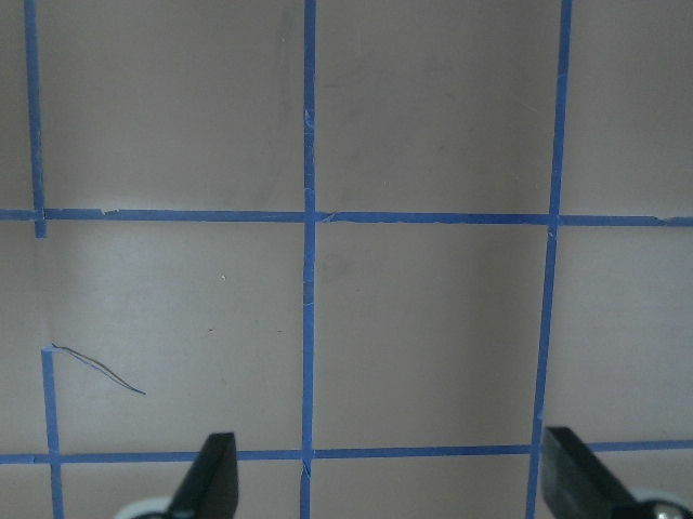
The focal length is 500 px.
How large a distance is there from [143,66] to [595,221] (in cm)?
45.0

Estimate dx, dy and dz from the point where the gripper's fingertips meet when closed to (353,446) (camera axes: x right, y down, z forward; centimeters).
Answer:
(-1.0, 13.3, 35.0)

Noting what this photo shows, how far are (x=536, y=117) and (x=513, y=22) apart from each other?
90 millimetres

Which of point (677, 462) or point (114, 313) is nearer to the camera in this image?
point (114, 313)

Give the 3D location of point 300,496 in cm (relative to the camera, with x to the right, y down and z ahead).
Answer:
(-5.4, 24.7, 51.3)

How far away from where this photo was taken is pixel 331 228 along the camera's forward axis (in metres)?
0.478

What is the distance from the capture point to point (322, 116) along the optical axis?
463 millimetres

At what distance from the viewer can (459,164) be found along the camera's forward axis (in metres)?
0.478

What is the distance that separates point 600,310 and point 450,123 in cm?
24.4

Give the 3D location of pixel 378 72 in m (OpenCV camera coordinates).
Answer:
(0.024, -0.169, 0.461)

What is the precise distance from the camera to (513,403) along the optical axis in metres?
0.516

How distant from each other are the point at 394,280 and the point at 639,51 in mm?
321

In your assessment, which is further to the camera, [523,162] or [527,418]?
[527,418]

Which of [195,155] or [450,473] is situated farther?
[450,473]

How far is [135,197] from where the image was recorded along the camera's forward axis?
460 millimetres

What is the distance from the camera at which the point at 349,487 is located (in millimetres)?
515

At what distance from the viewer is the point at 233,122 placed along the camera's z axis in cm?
45.8

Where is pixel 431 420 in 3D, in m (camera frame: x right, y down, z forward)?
(0.080, 0.168, 0.512)

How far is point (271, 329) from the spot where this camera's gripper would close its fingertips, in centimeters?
33.9

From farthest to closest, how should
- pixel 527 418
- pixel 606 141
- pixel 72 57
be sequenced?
1. pixel 527 418
2. pixel 606 141
3. pixel 72 57

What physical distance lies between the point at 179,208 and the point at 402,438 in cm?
31.7

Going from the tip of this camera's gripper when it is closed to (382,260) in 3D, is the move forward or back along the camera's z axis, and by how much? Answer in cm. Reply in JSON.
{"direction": "forward", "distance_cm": 32.6}

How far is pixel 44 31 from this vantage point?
17.14 inches

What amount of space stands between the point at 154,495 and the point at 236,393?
5.36 inches

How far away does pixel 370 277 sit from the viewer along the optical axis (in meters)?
0.487

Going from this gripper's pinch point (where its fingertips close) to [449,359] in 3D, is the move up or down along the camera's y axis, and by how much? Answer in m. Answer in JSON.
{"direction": "down", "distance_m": 0.044}

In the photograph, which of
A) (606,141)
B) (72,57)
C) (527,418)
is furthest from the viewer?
(527,418)
